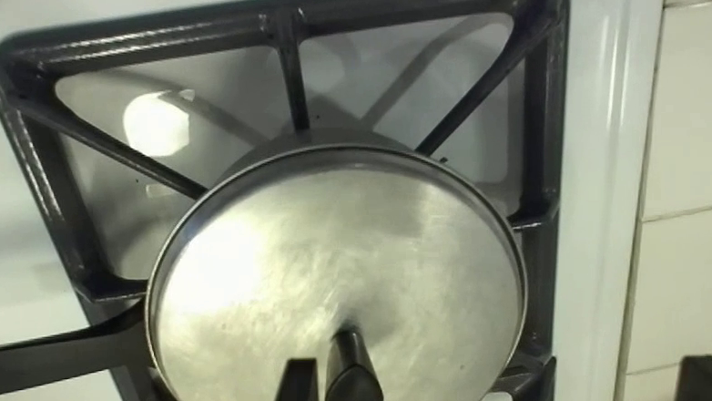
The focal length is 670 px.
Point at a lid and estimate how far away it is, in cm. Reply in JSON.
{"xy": [333, 241], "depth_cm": 25.3}
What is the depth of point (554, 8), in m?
0.30
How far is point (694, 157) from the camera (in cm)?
36.4
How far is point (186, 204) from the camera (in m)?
0.36
